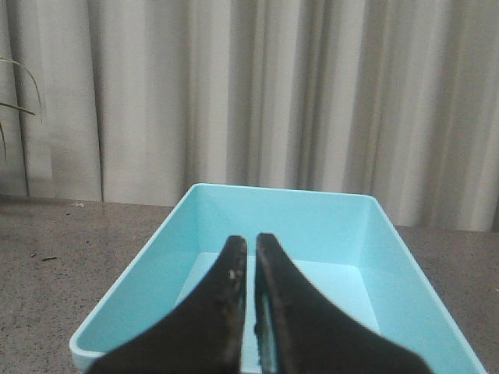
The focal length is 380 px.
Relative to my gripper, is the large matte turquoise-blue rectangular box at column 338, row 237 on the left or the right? right
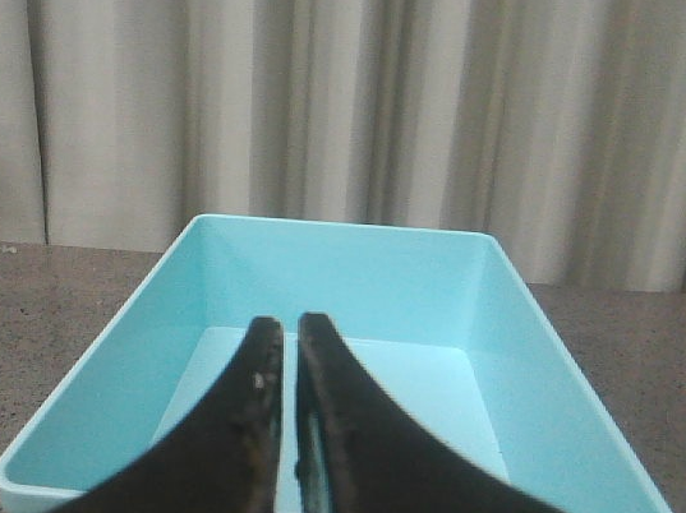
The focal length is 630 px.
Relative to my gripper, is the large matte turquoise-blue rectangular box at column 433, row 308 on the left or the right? right
